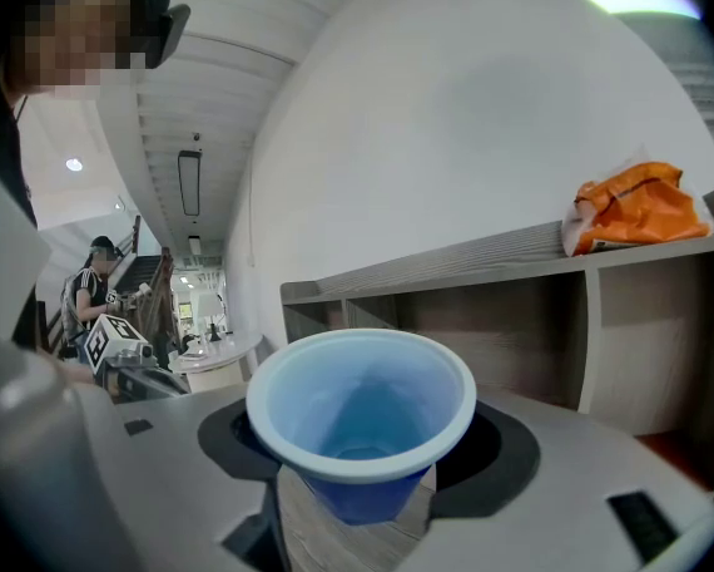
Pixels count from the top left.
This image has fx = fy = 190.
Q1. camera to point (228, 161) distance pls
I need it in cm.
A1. 171.1 centimeters

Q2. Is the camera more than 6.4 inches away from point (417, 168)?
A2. yes

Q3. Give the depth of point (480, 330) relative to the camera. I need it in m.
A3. 0.269 meters

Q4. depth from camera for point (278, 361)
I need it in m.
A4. 0.083 meters

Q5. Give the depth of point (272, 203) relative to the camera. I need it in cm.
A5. 98.2 centimeters

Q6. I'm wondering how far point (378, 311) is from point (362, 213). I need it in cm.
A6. 24.5 centimeters

